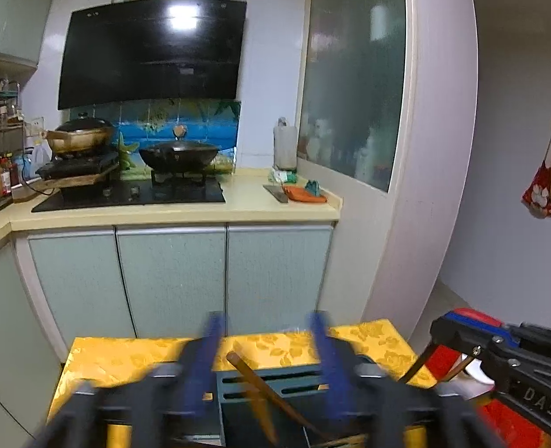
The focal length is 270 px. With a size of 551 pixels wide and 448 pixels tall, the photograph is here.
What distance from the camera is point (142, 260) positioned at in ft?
2.617

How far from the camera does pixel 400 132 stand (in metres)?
0.626

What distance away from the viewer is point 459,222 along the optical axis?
1.784m

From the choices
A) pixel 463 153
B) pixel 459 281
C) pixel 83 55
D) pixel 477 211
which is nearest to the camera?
pixel 463 153

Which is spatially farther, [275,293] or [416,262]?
[275,293]

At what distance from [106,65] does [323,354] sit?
51.64 inches

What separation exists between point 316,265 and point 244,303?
30.3 centimetres

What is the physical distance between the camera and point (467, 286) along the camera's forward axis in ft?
5.536

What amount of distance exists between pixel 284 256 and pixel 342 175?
0.354 metres

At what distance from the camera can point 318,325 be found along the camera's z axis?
0.101m

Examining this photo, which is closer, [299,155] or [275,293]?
[275,293]

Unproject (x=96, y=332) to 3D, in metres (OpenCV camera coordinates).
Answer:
(-0.707, 0.410, 0.834)

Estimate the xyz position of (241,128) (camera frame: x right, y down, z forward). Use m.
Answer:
(-0.162, -0.479, 1.284)

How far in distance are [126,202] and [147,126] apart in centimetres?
53.8

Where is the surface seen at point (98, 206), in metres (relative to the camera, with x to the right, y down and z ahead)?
(-0.583, -0.072, 0.759)

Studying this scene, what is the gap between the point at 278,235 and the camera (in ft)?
2.990

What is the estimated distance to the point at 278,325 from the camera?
1.064 metres

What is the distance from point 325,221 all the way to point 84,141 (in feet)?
3.046

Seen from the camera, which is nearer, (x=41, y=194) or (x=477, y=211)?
(x=41, y=194)

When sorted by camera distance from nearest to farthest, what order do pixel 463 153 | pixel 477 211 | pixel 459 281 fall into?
pixel 463 153, pixel 477 211, pixel 459 281

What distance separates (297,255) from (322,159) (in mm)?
425

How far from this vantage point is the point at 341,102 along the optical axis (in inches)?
36.46

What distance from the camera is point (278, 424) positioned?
0.669 feet
